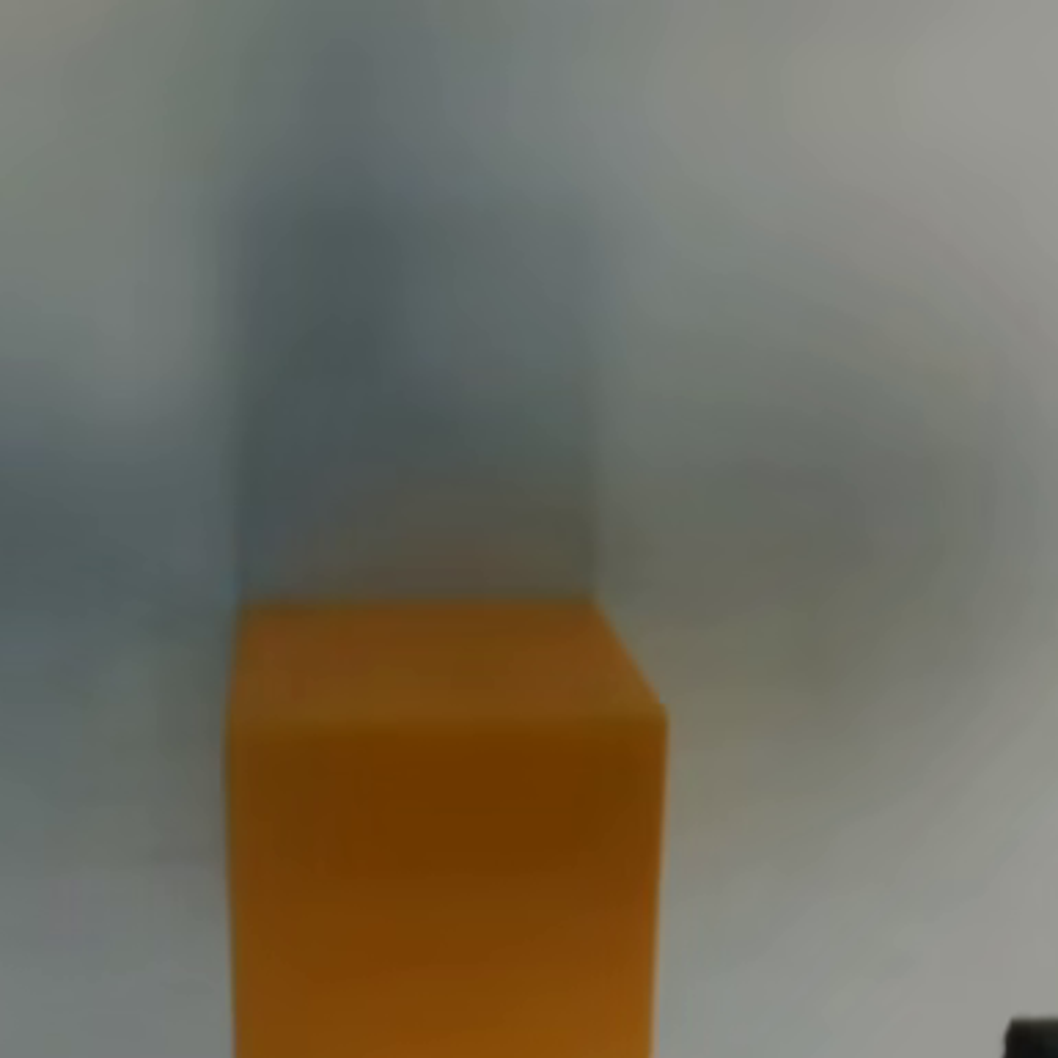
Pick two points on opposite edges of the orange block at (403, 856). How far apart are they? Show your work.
Real span ≈ 4.0 cm
Edges: (232, 859), (658, 852)
Span in pixels = sqrt((658 - 232)^2 + (859 - 852)^2) = 426 px
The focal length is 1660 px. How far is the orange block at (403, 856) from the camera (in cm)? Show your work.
Depth = focal length * real span / span in pixels = 1660 * 4.0 / 426 = 15.6 cm
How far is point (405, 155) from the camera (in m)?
0.174
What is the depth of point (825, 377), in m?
0.184
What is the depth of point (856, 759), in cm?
19.7
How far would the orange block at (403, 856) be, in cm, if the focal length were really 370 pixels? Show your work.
Depth = focal length * real span / span in pixels = 370 * 4.0 / 426 = 3.5 cm
